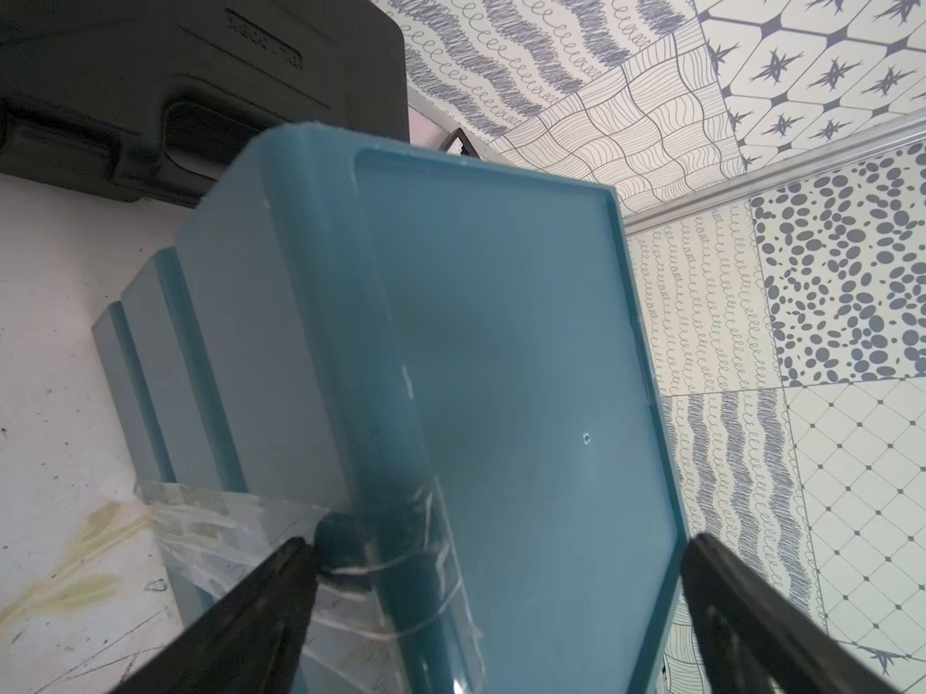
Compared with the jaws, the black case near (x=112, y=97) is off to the left.
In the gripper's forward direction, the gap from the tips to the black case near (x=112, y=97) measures 15 centimeters.
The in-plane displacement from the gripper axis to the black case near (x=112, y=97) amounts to 18 centimeters to the left and 10 centimeters up.
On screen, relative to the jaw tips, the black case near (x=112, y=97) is higher.
